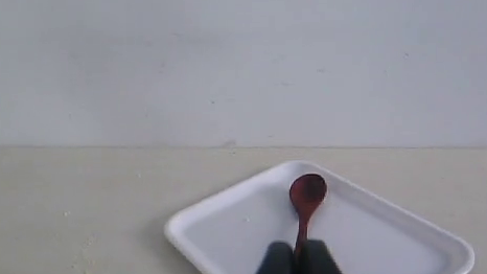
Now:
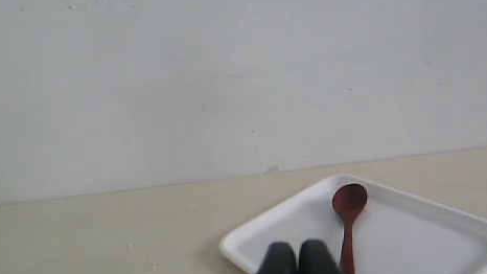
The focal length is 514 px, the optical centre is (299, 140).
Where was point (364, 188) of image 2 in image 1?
[324, 181]
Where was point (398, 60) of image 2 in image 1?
[376, 48]
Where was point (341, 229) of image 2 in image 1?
[296, 223]
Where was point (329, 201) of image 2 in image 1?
[287, 190]
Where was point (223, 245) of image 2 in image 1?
[168, 226]
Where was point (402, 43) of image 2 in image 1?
[383, 31]
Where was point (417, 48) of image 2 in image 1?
[397, 38]
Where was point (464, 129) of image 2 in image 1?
[432, 127]
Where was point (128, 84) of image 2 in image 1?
[77, 34]
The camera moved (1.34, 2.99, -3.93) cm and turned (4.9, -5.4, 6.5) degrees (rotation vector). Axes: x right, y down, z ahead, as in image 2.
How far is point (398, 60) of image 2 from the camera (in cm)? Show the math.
In image 1: (376, 48)
Lens distortion: small
Corrected for the turn = (376, 48) rotated by (-4.9, 5.4, -6.5) degrees = (416, 81)
Parallax in y = 81 − 60 = 21 px
Pixels from centre = 81 − 140 = -59 px
Depth = (focal length × move down − pixels from centre × move ahead) / parallax = (514 × 2.99 − (-59) × (-3.93)) / 21 = (1536.86 − 231.87) / 21 = 1304.99 / 21 = 62.1 cm
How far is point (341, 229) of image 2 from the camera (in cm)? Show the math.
In image 1: (296, 223)
Lens distortion: small
Corrected for the turn = (296, 223) rotated by (-4.9, 5.4, -6.5) degrees = (357, 266)
Parallax in y = 266 − 229 = 37 px
Pixels from centre = 266 − 140 = 126 px
Depth = (focal length × move down − pixels from centre × move ahead) / parallax = (514 × 2.99 − 126 × (-3.93)) / 37 = (1536.86 − (-495.18)) / 37 = 2032.04 / 37 = 54.9 cm
